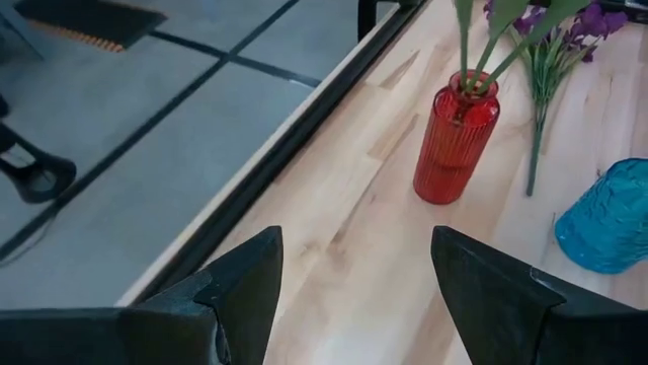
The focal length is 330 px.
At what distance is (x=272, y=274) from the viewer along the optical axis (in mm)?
91

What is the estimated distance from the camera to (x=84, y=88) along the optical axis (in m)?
2.046

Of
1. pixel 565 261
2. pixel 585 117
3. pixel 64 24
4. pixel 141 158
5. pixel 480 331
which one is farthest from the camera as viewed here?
pixel 64 24

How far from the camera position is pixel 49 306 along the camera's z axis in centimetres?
124.7

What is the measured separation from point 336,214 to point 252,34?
220.1 centimetres

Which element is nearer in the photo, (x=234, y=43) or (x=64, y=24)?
(x=234, y=43)

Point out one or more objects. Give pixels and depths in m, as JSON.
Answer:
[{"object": "red vase", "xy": [456, 137], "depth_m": 0.268}]

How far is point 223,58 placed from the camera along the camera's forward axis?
2076 millimetres

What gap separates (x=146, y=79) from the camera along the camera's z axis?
2026 mm

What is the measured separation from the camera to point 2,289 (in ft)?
4.312

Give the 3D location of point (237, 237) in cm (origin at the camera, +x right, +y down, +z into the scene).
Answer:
(-9.2, 5.3, 33.6)

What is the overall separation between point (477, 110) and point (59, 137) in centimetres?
224.3

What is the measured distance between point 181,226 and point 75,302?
46.7 cm

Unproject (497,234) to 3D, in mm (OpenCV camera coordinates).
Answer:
(164, 47, 313)

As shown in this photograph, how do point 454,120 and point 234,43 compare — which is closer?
point 454,120

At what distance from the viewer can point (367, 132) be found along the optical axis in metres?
0.406

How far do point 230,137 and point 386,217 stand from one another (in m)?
1.456

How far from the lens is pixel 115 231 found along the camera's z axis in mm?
1403
